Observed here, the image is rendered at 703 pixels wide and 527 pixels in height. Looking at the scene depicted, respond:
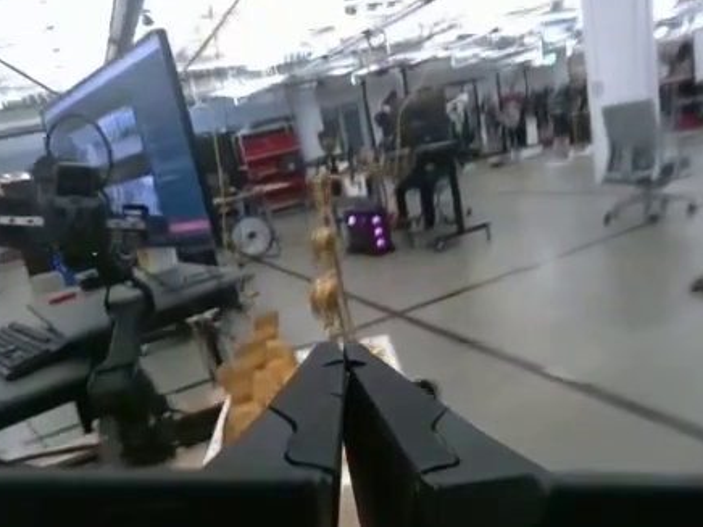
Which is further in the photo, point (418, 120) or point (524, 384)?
point (418, 120)

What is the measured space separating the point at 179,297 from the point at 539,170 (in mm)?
6037

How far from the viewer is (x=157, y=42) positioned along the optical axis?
3.178ft

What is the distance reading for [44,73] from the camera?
448.6 centimetres

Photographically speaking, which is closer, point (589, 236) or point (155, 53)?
point (155, 53)

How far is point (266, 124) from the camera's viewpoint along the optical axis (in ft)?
18.792

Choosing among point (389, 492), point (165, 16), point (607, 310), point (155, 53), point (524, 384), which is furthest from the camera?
point (165, 16)

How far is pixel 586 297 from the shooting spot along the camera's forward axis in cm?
348.7

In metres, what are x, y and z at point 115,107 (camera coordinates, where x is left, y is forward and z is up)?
(0.538, 1.136, 0.356)

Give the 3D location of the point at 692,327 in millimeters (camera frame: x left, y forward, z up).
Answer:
(-1721, 2850, -331)

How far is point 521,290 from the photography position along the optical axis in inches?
149.01

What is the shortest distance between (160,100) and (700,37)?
5689 mm

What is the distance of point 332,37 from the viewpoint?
5754 mm

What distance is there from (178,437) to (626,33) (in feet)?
18.268

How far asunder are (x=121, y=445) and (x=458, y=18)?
20.277ft

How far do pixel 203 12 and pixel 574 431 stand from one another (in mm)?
4968

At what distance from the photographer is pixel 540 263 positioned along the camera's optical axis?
4280 millimetres

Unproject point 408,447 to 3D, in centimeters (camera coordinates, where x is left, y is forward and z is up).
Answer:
(-0.7, 6.4, -2.3)

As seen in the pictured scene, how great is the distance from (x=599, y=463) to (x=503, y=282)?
212.6 centimetres

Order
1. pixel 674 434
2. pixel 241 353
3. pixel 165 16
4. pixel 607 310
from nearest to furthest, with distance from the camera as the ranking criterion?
pixel 241 353, pixel 674 434, pixel 607 310, pixel 165 16

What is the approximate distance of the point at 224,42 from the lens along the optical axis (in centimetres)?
538.8

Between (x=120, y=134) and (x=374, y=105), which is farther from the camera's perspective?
(x=374, y=105)

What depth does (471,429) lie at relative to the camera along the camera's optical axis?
0.068 metres
